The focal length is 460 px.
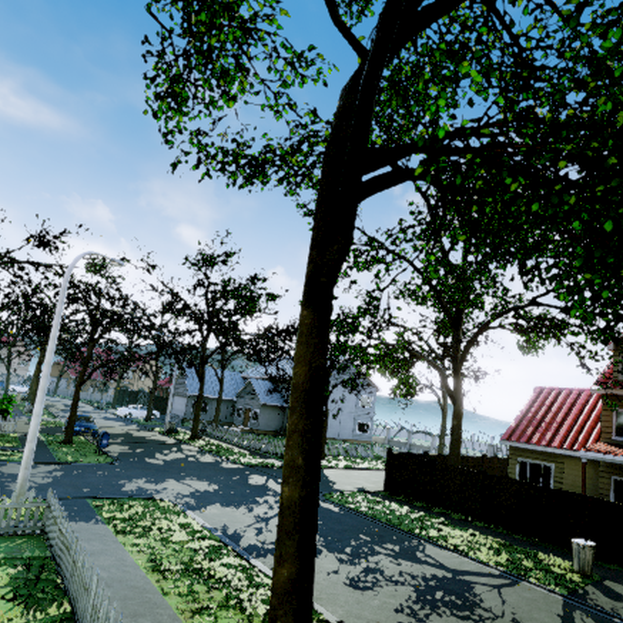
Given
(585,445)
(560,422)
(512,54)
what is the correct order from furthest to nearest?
1. (560,422)
2. (585,445)
3. (512,54)

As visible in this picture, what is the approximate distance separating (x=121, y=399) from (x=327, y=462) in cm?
4724

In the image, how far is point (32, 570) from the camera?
31.2 ft

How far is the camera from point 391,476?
2359 cm

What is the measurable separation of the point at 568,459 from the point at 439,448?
63.1ft

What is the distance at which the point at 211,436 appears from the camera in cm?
4092

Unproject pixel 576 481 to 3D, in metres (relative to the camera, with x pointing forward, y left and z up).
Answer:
(21.52, -12.98, -8.34)

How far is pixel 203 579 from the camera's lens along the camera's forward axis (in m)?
10.2

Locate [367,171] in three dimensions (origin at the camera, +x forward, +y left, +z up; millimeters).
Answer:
(7925, -968, 2364)

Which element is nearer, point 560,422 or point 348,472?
point 560,422

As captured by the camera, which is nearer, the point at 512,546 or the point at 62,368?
the point at 512,546

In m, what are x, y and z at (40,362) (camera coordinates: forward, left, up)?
(48.88, 28.58, -5.61)

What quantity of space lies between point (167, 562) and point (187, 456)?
1820 centimetres

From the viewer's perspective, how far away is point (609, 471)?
1972cm

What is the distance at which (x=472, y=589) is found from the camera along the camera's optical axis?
11.5 meters

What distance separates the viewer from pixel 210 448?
32.7 meters

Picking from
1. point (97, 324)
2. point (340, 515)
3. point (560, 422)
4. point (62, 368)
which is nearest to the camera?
point (340, 515)

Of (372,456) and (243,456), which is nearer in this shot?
(243,456)

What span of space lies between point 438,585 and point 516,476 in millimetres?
14741

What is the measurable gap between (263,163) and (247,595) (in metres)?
10.6

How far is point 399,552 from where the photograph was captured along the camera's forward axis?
1398 centimetres

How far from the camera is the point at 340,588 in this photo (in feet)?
35.1

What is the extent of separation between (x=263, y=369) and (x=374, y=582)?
47.7 metres
